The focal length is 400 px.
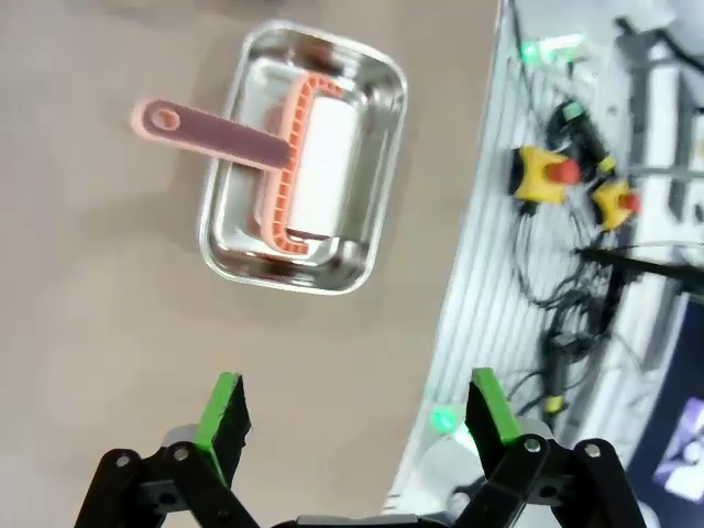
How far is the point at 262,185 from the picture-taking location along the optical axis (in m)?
0.280

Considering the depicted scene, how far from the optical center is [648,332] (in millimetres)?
803

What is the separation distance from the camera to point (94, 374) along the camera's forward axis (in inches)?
11.21

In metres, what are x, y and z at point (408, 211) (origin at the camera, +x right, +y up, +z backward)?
(0.055, 0.054, -0.366)

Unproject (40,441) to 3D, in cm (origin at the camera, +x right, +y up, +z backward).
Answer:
(-29.2, -16.2, -27.0)

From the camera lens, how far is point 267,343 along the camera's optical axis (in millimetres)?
339

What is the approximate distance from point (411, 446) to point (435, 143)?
0.479 meters

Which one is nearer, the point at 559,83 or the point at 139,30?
the point at 139,30

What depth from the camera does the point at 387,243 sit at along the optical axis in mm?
364

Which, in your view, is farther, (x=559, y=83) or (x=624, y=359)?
(x=624, y=359)

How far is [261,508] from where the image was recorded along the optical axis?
1.209 ft

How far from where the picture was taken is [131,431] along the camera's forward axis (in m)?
0.305

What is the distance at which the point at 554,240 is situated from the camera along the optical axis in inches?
25.54

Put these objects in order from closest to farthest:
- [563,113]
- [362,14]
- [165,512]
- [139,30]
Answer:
[165,512]
[139,30]
[362,14]
[563,113]

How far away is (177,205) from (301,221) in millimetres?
101

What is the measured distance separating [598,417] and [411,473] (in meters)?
0.486

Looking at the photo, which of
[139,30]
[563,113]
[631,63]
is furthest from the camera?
[631,63]

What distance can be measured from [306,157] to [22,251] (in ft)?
0.796

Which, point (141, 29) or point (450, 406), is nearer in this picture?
point (141, 29)

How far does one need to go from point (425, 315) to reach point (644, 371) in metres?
0.835

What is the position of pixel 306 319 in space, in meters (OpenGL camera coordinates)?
(-0.038, -0.043, -0.348)

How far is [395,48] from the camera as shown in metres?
0.330

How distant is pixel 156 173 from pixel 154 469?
9.80 inches
